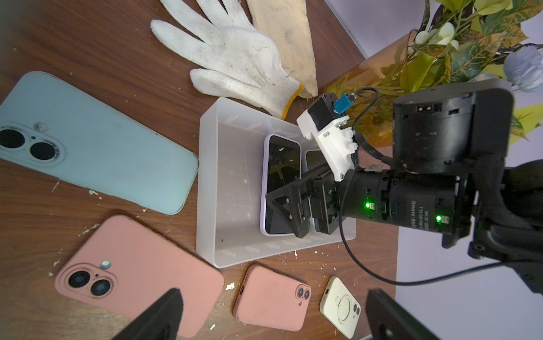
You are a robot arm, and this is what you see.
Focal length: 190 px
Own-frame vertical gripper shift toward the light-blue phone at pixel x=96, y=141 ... up
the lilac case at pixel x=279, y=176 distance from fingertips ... 9in
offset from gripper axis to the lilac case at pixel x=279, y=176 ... 1in right, 2in down
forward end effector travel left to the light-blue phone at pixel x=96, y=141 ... 5in
